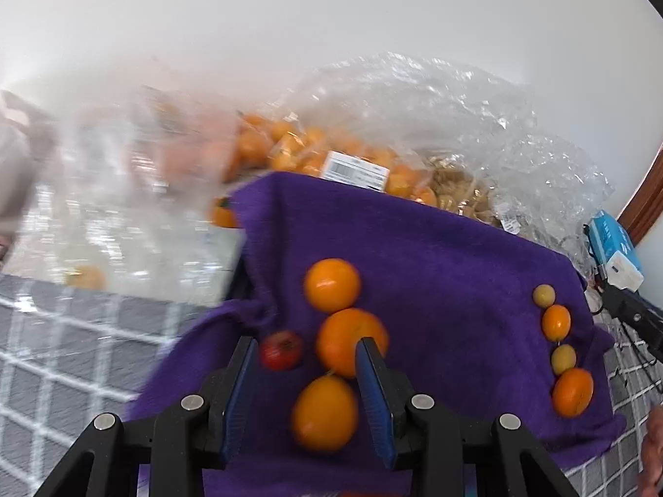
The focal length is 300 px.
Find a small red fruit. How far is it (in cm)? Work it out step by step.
Pixel: (281, 349)
Edges: (280, 332), (283, 370)
Size in the image = sqrt((283 - 280)**2 + (370 - 332)**2) = 38 px
True size ~ 2.1 cm
Distance from the camera = focal length * true size / size in the image = 300 * 2.1 / 38 = 16.6 cm
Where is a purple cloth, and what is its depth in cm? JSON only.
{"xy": [449, 271], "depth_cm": 23.8}
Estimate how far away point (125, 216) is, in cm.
18.7
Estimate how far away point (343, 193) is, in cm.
23.0
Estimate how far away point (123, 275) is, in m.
0.178
